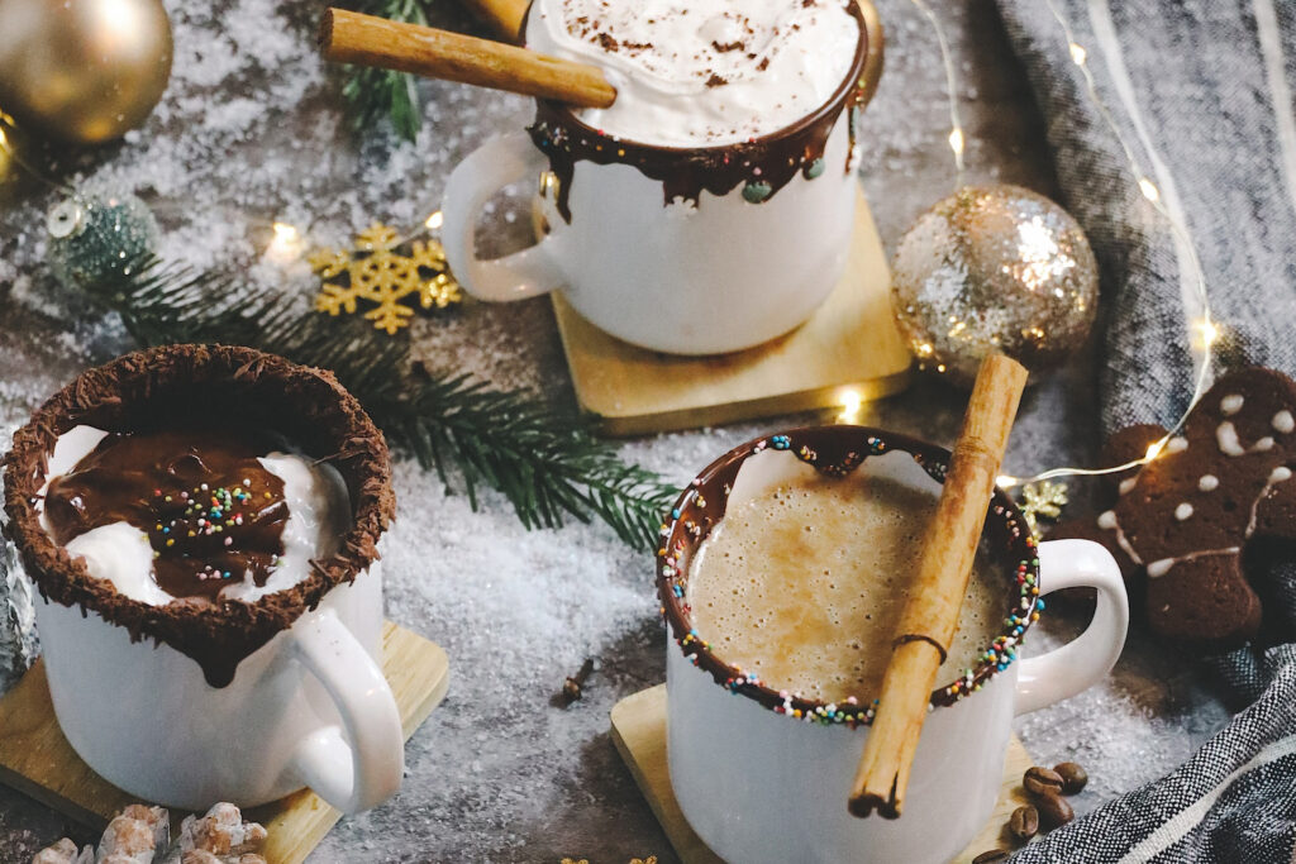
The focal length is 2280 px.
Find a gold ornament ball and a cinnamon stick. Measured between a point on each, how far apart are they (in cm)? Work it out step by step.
Gold ornament ball: at (992, 281), depth ≈ 57.5 cm
Cinnamon stick: at (938, 588), depth ≈ 45.6 cm
Gap across the image ≈ 7.5 cm
Depth gap = 57.5 - 45.6 = 11.9 cm
Distance = sqrt(gap across the image^2 + depth gap^2) = sqrt(7.5^2 + 11.9^2) = 14.1 cm
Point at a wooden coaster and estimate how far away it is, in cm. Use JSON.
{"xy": [756, 372], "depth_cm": 60.0}
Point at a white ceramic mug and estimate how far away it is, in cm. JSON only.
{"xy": [238, 721], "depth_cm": 48.0}
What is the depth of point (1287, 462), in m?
0.56
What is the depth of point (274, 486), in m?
0.49
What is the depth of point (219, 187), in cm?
64.0
